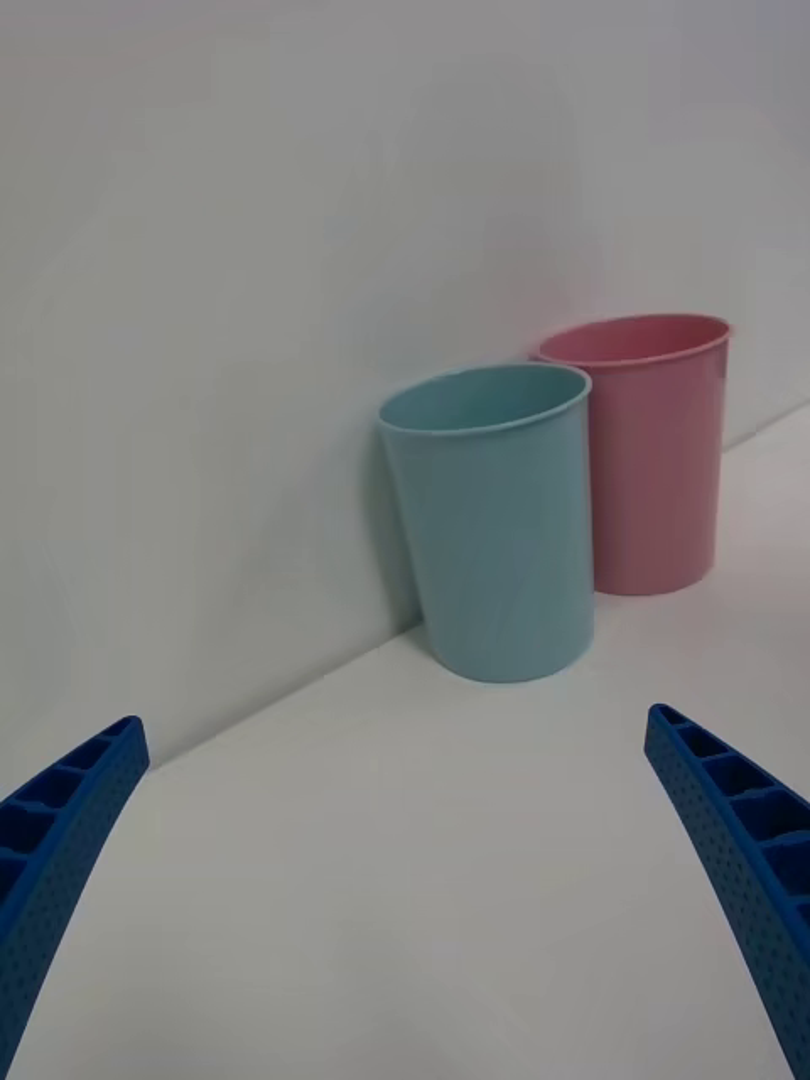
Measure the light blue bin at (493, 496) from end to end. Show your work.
Physical size: about 26.7 cm
Edges: (484, 369), (489, 681)
Size in the image = sqrt((489 - 484)^2 + (681 - 369)^2) = 312 px
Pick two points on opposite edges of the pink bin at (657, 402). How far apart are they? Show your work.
Physical size: about 26.6 cm
Edges: (631, 318), (631, 593)
Size in the image = 593 - 318 = 275 px
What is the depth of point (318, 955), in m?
0.380
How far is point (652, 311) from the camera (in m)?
0.702
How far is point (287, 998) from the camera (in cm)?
36.3
